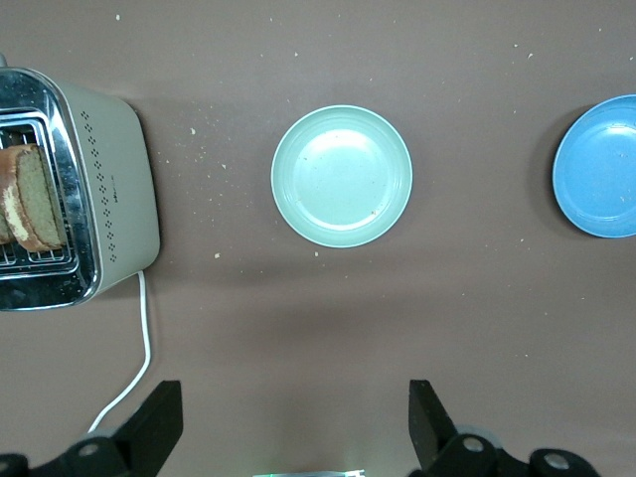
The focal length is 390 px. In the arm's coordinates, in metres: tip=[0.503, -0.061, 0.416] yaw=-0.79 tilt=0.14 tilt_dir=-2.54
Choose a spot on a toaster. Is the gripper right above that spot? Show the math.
Toaster: pixel (86, 133)
Going straight down, the gripper lands at: (320, 221)
Gap right in the image ~ -0.243 m
Gap up in the image ~ 0.125 m
Image right, in the arm's axes = (cos(yaw), sin(yaw)) = (cos(-0.79), sin(-0.79)) = (0.704, -0.710)
Image up, in the arm's axes = (-sin(yaw), cos(yaw)) = (0.710, 0.704)
Move = gap right * image right + gap up * image up = -0.243 * (0.704, -0.710) + 0.125 * (0.710, 0.704) = (-0.082, 0.261) m
New position = tip + move = (0.503, -0.061) + (-0.082, 0.261) = (0.421, 0.200) m
Length of the move = sqrt((-0.082)**2 + 0.261**2) = 0.274 m
Lined up (within 0.02 m)? 0.274 >= 0.02, so no
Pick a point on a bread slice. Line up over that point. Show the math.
Bread slice: pixel (25, 194)
Going straight down, the gripper lands at: (320, 221)
Gap right in the image ~ -0.269 m
Gap up in the image ~ 0.068 m
Image right, in the arm's axes = (cos(yaw), sin(yaw)) = (cos(-0.79), sin(-0.79)) = (0.704, -0.710)
Image up, in the arm's axes = (-sin(yaw), cos(yaw)) = (0.710, 0.704)
Move = gap right * image right + gap up * image up = -0.269 * (0.704, -0.710) + 0.068 * (0.710, 0.704) = (-0.141, 0.239) m
New position = tip + move = (0.503, -0.061) + (-0.141, 0.239) = (0.362, 0.178) m
Length of the move = sqrt((-0.141)**2 + 0.239**2) = 0.277 m
Already lined up (within 0.02 m)? 0.277 >= 0.02, so no
